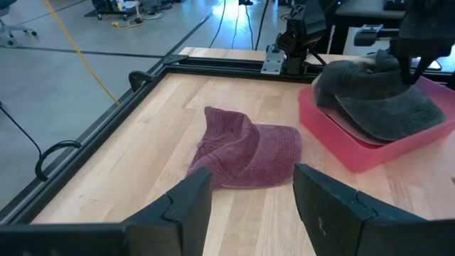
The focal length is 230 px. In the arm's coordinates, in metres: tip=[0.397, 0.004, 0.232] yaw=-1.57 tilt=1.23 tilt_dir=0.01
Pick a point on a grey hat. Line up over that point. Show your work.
Grey hat: pixel (376, 99)
Where the gripper would land: below the image
Gap right in the image: about 0.235 m
Gap up in the image: about 0.263 m
Image right, in the arm's axes = (cos(yaw), sin(yaw)) = (cos(-1.57), sin(-1.57)) = (0.001, -1.000)
Image up, in the arm's axes = (-sin(yaw), cos(yaw)) = (1.000, 0.001)
Move = gap right * image right + gap up * image up = 0.235 * (0.001, -1.000) + 0.263 * (1.000, 0.001) = (0.263, -0.235) m
Target = tip + move = (0.397, 0.004) + (0.263, -0.235) = (0.660, -0.231) m
Length of the move = sqrt(0.263^2 + (-0.235)^2) = 0.353 m
Lined up before moving (within 0.02 m)? 0.353 >= 0.02, so no
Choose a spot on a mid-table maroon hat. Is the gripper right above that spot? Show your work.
Mid-table maroon hat: pixel (248, 148)
Where the gripper would land: below the image
Gap right in the image: about 0.013 m
Gap up in the image: about 0.196 m
Image right, in the arm's axes = (cos(yaw), sin(yaw)) = (cos(-1.57), sin(-1.57)) = (0.001, -1.000)
Image up, in the arm's axes = (-sin(yaw), cos(yaw)) = (1.000, 0.001)
Move = gap right * image right + gap up * image up = 0.013 * (0.001, -1.000) + 0.196 * (1.000, 0.001) = (0.196, -0.013) m
Target = tip + move = (0.397, 0.004) + (0.196, -0.013) = (0.593, -0.009) m
Length of the move = sqrt(0.196^2 + (-0.013)^2) = 0.196 m
Lined up (within 0.02 m)? 0.196 >= 0.02, so no
